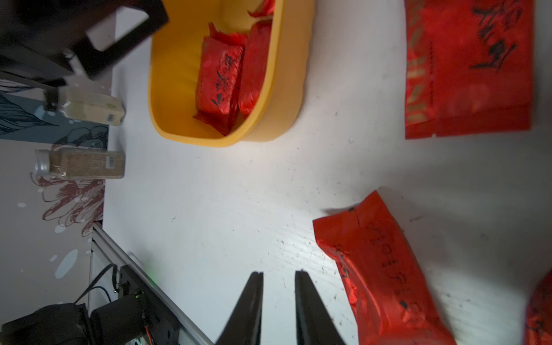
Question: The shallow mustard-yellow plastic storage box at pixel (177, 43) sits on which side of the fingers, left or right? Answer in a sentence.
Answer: Measured against the claw, the shallow mustard-yellow plastic storage box at pixel (177, 43) lies left.

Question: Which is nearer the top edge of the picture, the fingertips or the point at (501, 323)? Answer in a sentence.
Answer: The fingertips are closer to the top edge than the point at (501, 323).

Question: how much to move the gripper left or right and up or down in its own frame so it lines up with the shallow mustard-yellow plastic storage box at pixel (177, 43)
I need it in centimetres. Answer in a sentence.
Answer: The alignment correction needed for the shallow mustard-yellow plastic storage box at pixel (177, 43) in the gripper frame is 10.8 cm left and 10.9 cm up.

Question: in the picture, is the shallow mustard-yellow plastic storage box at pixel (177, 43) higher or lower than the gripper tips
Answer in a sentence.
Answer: The shallow mustard-yellow plastic storage box at pixel (177, 43) is higher in the picture.

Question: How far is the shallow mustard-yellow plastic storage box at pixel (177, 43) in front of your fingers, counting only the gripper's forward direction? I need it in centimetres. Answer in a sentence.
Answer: To be level with the shallow mustard-yellow plastic storage box at pixel (177, 43), the gripper must still advance 17.7 cm.

